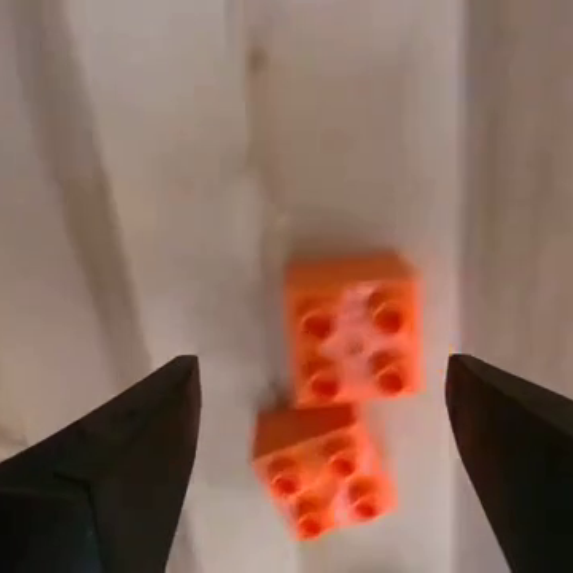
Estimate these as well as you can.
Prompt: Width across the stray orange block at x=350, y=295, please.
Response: ~30mm

